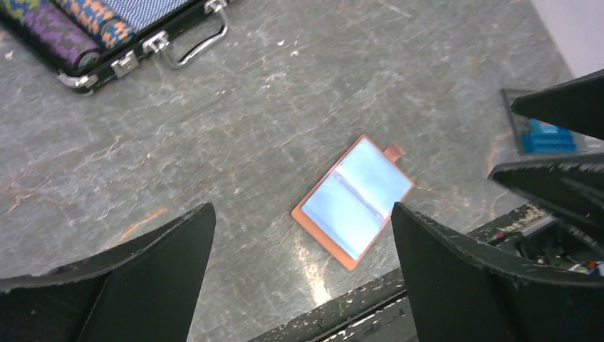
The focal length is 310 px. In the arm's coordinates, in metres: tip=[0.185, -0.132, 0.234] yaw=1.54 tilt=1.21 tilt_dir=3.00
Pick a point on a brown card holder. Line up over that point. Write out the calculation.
Brown card holder: pixel (393, 152)
Where the gripper would land: (251, 246)
Error right in the image ≈ 0.197 m
Error up in the image ≈ 0.135 m
Image right, in the arm's axes = (cos(yaw), sin(yaw)) = (cos(1.54), sin(1.54)) = (0.031, 1.000)
Image up, in the arm's axes = (-sin(yaw), cos(yaw)) = (-1.000, 0.031)
Move = error right * image right + error up * image up = 0.197 * (0.031, 1.000) + 0.135 * (-1.000, 0.031) = (-0.129, 0.201) m
New position = tip + move = (0.185, -0.132) + (-0.129, 0.201) = (0.056, 0.069) m
Length of the move = sqrt((-0.129)^2 + 0.201^2) = 0.239 m
Lined up before the move (within 0.02 m)? 0.239 >= 0.02, so no
